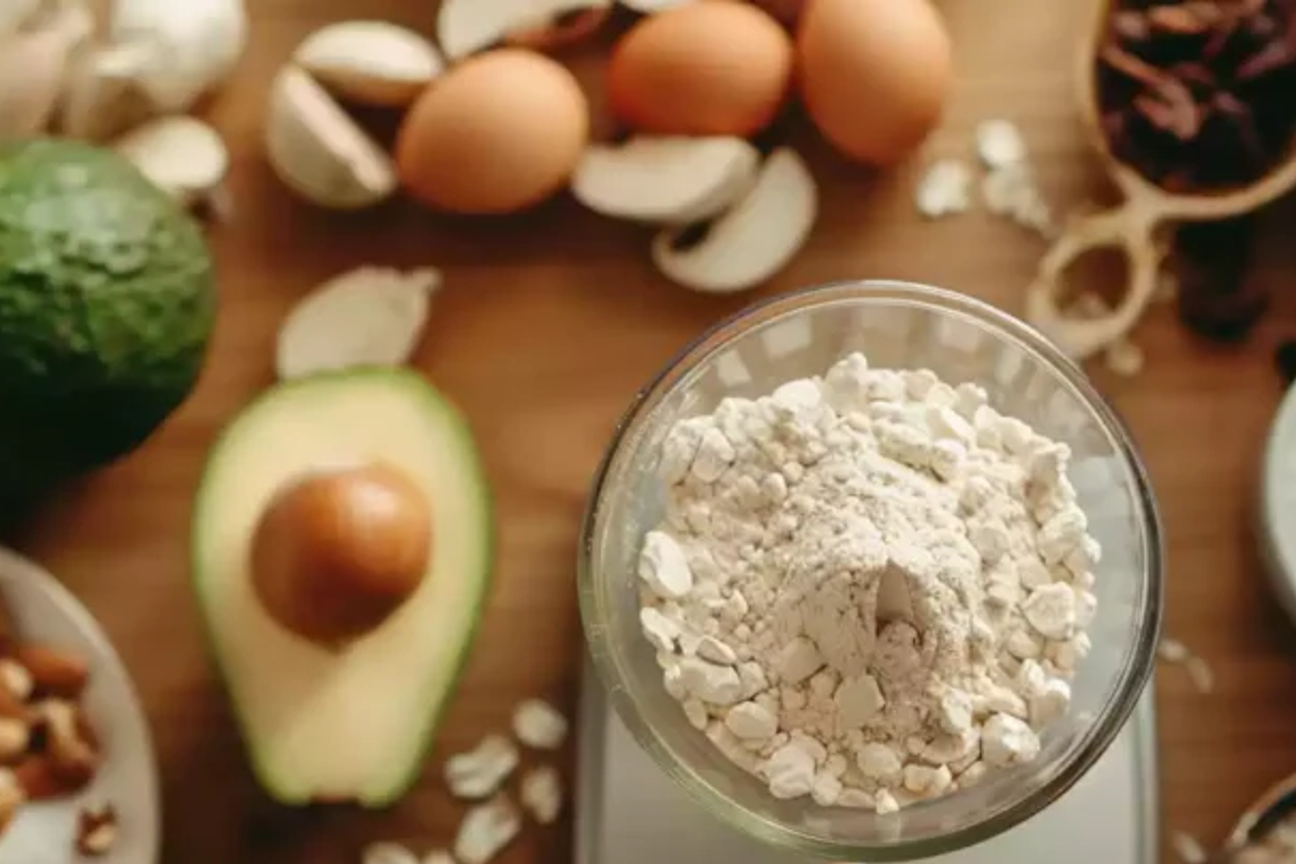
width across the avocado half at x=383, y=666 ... 3.0 in.
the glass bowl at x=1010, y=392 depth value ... 22.8 in.
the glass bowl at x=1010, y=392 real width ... 5.4 in.
